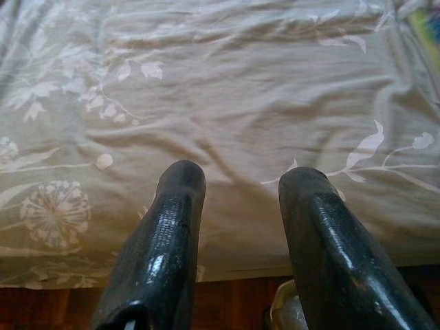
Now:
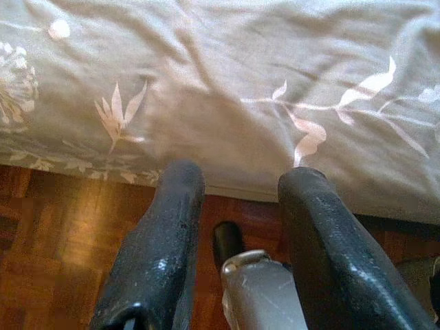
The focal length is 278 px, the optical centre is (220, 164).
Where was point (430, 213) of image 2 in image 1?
out of view
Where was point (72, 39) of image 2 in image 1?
[115, 166]
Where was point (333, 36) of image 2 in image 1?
[323, 115]
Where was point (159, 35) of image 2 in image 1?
[183, 147]
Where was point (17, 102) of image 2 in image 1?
[74, 225]
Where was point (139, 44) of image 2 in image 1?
[168, 157]
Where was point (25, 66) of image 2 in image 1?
[79, 195]
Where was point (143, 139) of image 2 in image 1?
hidden
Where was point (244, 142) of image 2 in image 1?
[273, 219]
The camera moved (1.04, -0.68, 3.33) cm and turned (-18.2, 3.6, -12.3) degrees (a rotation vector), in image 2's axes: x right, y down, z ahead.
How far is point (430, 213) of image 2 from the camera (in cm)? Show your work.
In image 1: out of view, so can't triangulate
Depth by eye ≈ 28.2 cm
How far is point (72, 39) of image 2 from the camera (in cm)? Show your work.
In image 1: (115, 166)
Lens distortion: small
With the camera's turn undone = (115, 166) rotated by (18.2, -3.6, 12.3) degrees = (99, 47)
Shift in x = 99 − 72 = 27 px
Pixels from centre = 99 − 220 = -121 px
Depth = (focal length × move right − pixels from centre × move ahead) ÷ shift = (278 × 1.04 − (-121) × 3.33) ÷ 27 = (289.12 − (-402.93)) ÷ 27 = 692.05 ÷ 27 = 25.6 cm
